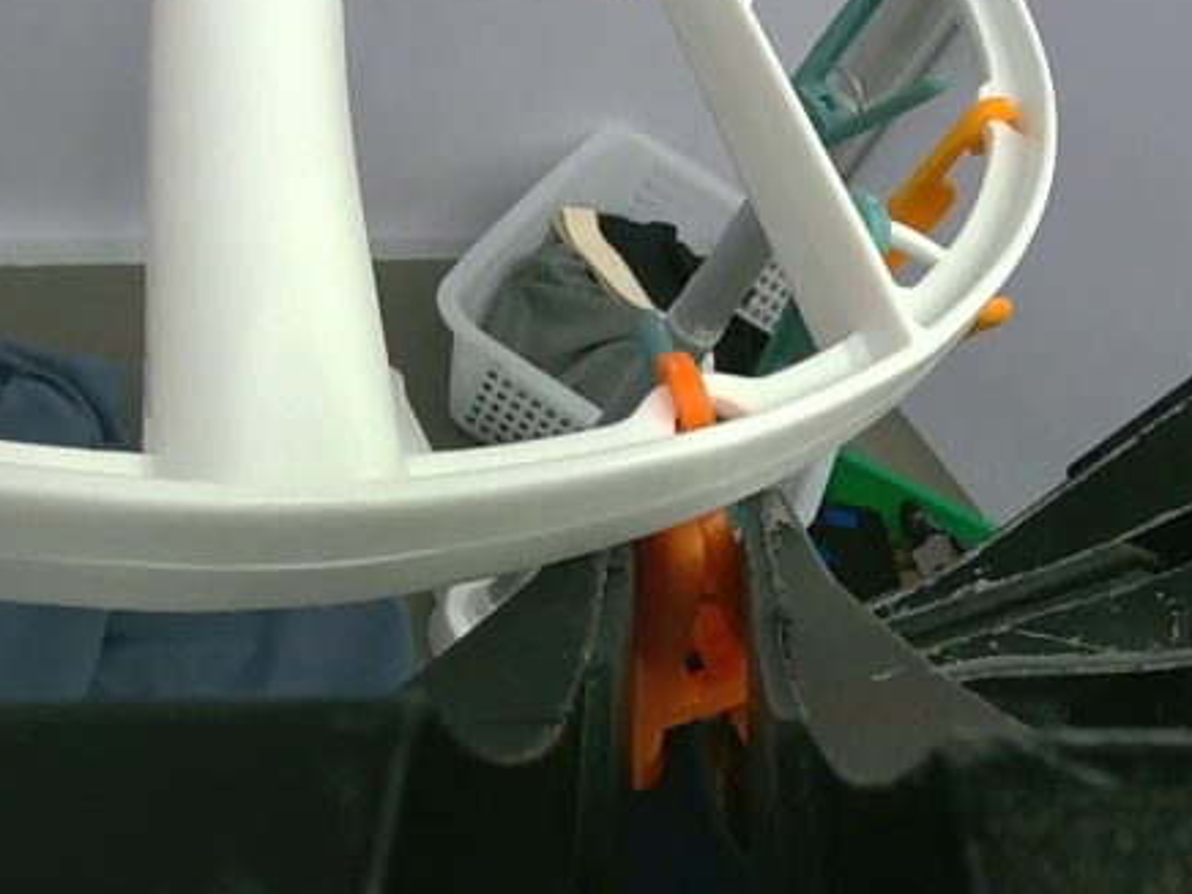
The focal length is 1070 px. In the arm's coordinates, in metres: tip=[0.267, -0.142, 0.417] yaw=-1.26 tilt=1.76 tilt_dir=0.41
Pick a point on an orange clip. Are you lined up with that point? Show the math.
Orange clip: at (687, 564)
Where the gripper would land if lowered vertically: (693, 513)
Offset right in the image: about -0.008 m
Offset up in the image: about -0.025 m
Image right, in the arm's axes = (cos(yaw), sin(yaw)) = (cos(-1.26), sin(-1.26)) = (0.306, -0.952)
Image up, in the arm's axes = (-sin(yaw), cos(yaw)) = (0.952, 0.306)
Move = offset right * image right + offset up * image up = -0.008 * (0.306, -0.952) + (-0.025) * (0.952, 0.306) = (-0.026, 0.000) m
Goal = tip + move = (0.267, -0.142) + (-0.026, 0.000) = (0.241, -0.142) m
Distance to move = sqrt((-0.026)^2 + 0.000^2) = 0.026 m
Lined up (within 0.02 m)? 0.026 >= 0.02, so no
